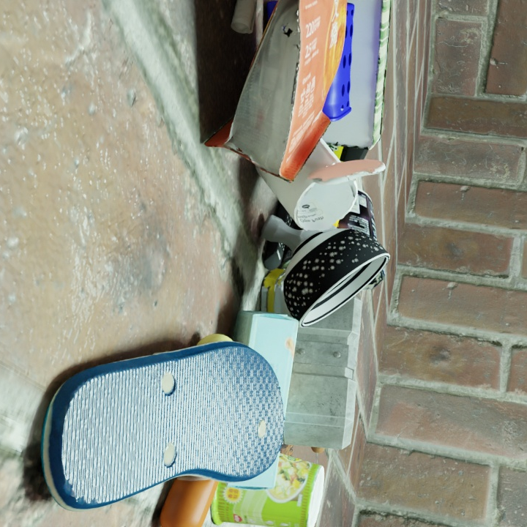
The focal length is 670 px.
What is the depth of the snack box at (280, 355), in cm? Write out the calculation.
Endpoints: (268, 313), (247, 489)
Real size ≈ 18.2 cm
Size in the image = √((268 − 247)² + (489 − 313)²) = 177 px
Distance from the camera = focal length × real size / size in the image = 670 × 18.2 / 177 = 68.9 cm
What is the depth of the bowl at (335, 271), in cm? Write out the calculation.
Endpoints: (288, 314), (377, 241)
Real size ≈ 12.2 cm
Size in the image = √((377 − 288)² + (314 − 241)²) = 115 px
Distance from the camera = focal length × real size / size in the image = 670 × 12.2 / 115 = 71.1 cm
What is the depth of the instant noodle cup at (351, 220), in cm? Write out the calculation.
Endpoints: (281, 263), (372, 202)
Real size ≈ 14.5 cm
Size in the image = √((372 − 281)² + (263 − 202)²) = 110 px
Distance from the camera = focal length × real size / size in the image = 670 × 14.5 / 110 = 88.3 cm
